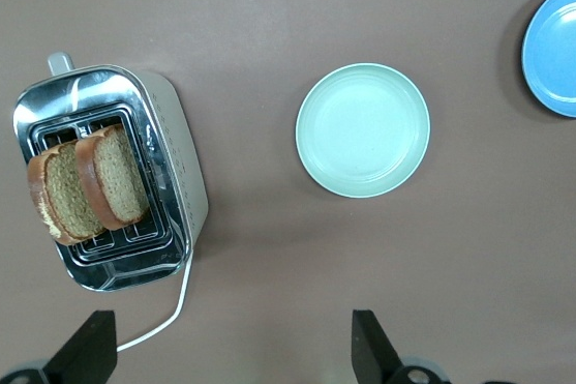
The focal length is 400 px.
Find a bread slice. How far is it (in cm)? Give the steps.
Location: (109, 173)
Edges: (95, 132), (126, 225)
Apparent size = √((126 - 95)² + (225 - 132)²) = 98 px
Actual size ≈ 10.1 cm
Depth = focal length × actual size / apparent size = 400 × 10.1 / 98 = 41.2 cm
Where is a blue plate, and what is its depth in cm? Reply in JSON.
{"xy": [554, 49], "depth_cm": 58.0}
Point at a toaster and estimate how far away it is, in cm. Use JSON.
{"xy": [72, 105], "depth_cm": 41.8}
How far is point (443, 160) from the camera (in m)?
0.619
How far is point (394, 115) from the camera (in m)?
0.597
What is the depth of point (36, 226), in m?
0.634
